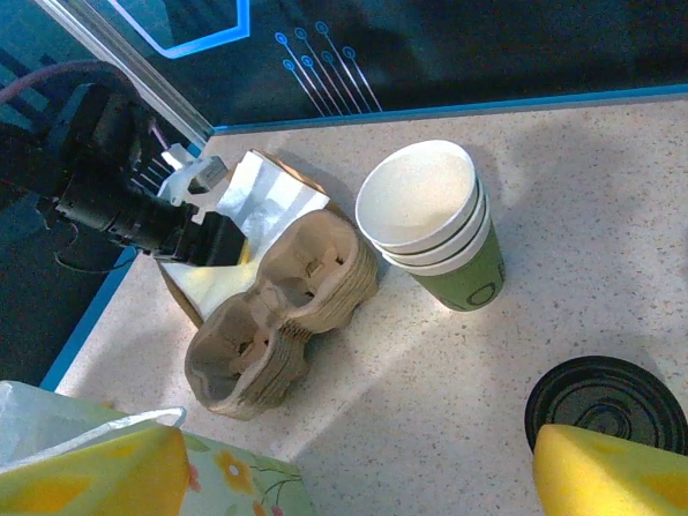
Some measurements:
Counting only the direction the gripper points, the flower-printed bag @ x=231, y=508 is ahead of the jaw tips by 13.2cm.
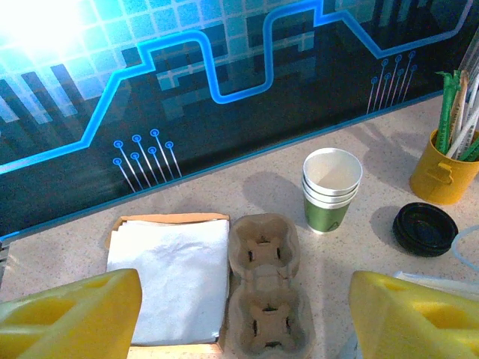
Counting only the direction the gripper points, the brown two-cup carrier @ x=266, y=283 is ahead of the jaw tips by 22.4cm.
